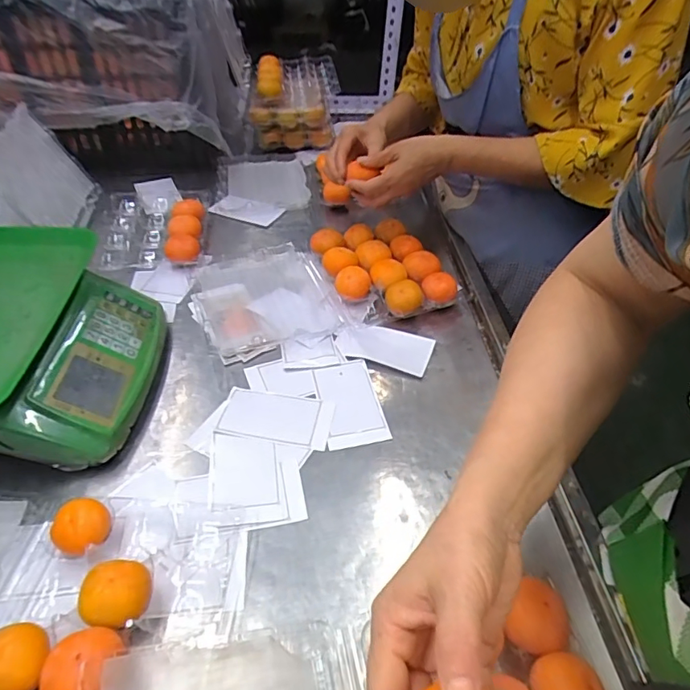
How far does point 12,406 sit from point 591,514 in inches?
20.95

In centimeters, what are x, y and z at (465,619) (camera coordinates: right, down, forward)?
(5.4, 12.4, 23.0)

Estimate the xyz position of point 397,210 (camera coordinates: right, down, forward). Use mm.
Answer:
(95, -242, 913)

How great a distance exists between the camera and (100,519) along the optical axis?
44.0 centimetres

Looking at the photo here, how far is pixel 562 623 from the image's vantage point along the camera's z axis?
0.378 meters

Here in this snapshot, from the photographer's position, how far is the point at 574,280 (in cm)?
36.6

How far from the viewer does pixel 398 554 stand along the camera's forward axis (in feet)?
1.504

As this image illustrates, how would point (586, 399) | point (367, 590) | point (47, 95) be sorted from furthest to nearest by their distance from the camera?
point (47, 95) > point (367, 590) > point (586, 399)

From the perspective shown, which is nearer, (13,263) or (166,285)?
(13,263)

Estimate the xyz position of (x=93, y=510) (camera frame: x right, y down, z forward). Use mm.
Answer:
(-218, 143, 441)

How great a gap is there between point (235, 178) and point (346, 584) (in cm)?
75.9

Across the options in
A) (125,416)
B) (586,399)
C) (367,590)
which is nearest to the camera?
(586,399)

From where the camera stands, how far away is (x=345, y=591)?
0.432 meters

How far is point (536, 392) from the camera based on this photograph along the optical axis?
1.074ft

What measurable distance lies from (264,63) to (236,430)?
768mm

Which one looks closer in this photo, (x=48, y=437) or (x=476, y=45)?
(x=48, y=437)

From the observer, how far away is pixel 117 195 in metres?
0.828

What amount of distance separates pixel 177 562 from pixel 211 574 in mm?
31

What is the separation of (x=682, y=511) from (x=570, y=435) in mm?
98

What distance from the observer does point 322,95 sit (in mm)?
999

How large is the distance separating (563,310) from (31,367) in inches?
18.40

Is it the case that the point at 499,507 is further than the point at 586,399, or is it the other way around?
the point at 586,399

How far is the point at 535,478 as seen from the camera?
0.311m
